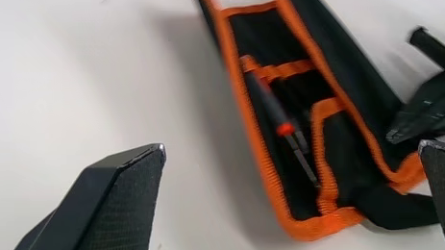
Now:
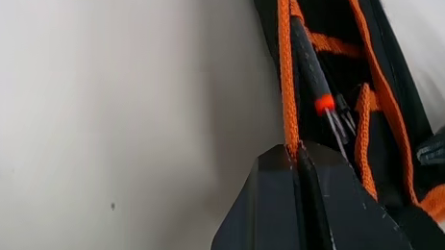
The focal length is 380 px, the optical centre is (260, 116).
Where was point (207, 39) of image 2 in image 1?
[199, 102]
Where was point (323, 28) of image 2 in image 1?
[290, 54]
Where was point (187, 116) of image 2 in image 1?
[199, 165]
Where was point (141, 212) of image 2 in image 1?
[184, 242]
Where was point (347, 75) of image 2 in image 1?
[315, 89]
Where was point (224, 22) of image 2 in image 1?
[209, 82]
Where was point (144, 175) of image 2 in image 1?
[180, 216]
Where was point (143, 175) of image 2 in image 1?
[179, 217]
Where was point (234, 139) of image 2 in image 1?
[238, 170]
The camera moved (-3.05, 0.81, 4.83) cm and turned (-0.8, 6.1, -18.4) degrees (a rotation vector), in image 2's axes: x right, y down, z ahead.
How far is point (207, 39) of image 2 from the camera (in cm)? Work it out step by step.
Same point in image 1: (199, 102)
Lens distortion: small
Corrected for the turn = (199, 102) rotated by (0.8, -6.1, 18.4) degrees = (166, 71)
Parallax in x = 166 - 207 = -41 px
Pixels from centre = 166 - 260 = -94 px
Depth = (focal length · move right - pixels from centre · move ahead) / parallax = (380 · (-3.05) - (-94) · 4.83) / (-41) = (-1159 - (-454.02)) / (-41) = -704.98 / (-41) = 17.2 cm
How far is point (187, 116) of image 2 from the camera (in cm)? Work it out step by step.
Same point in image 1: (199, 165)
Lens distortion: small
Corrected for the turn = (199, 165) rotated by (0.8, -6.1, 18.4) degrees = (145, 132)
Parallax in x = 145 - 187 = -42 px
Pixels from centre = 145 - 260 = -115 px
Depth = (focal length · move right - pixels from centre · move ahead) / parallax = (380 · (-3.05) - (-115) · 4.83) / (-42) = (-1159 - (-555.45)) / (-42) = -603.55 / (-42) = 14.4 cm
